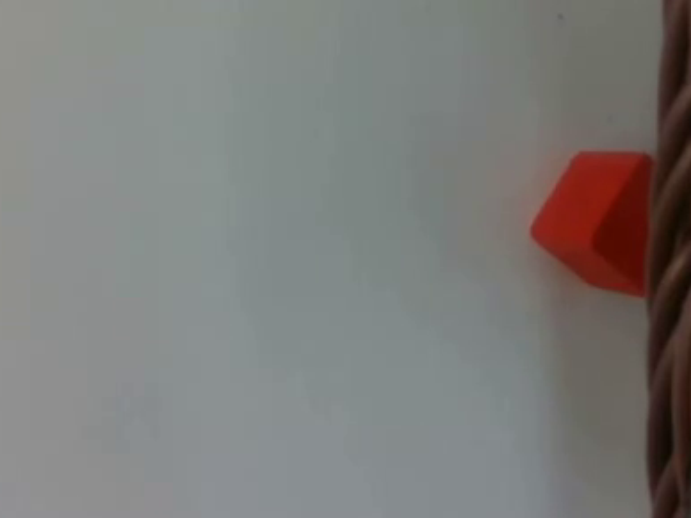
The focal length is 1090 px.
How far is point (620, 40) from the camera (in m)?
0.33
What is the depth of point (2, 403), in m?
0.26
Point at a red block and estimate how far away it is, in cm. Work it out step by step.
Pixel: (597, 219)
Edge pixels: (587, 283), (593, 152)
Span in pixels = sqrt((593 - 587)^2 + (283 - 152)^2) = 131 px
Real span ≈ 3.8 cm
Depth = focal length * real span / span in pixels = 1090 * 3.8 / 131 = 31.6 cm
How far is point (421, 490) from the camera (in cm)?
30.6
